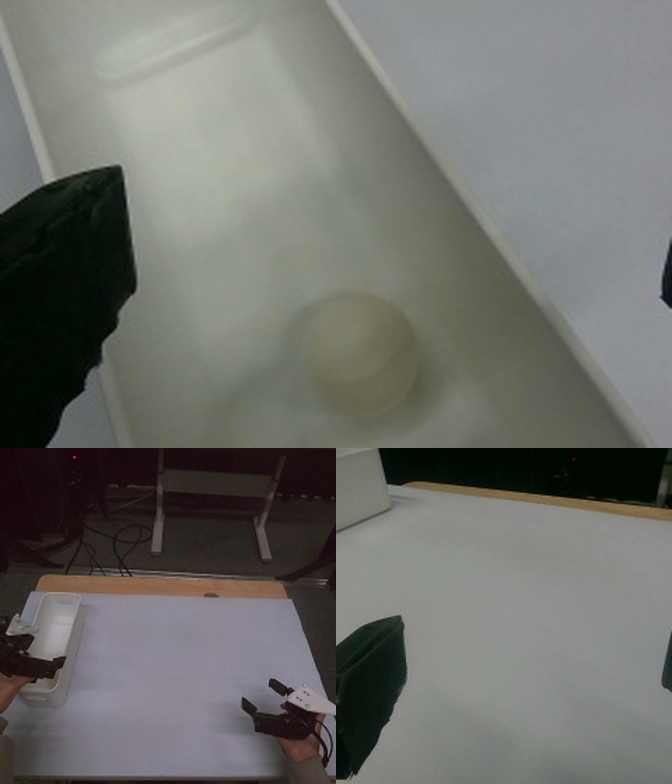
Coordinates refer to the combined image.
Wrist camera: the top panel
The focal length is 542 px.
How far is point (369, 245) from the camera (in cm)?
22.6
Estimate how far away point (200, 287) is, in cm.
22.1
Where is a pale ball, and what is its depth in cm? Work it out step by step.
Pixel: (356, 350)
Endpoints: (361, 295), (361, 412)
Apparent size = 412 - 295 = 117 px
Real size ≈ 4.3 cm
Depth = focal length · real size / apparent size = 542 · 4.3 / 117 = 19.9 cm
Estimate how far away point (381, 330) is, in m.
0.210
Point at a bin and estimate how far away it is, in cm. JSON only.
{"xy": [419, 157], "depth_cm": 14.8}
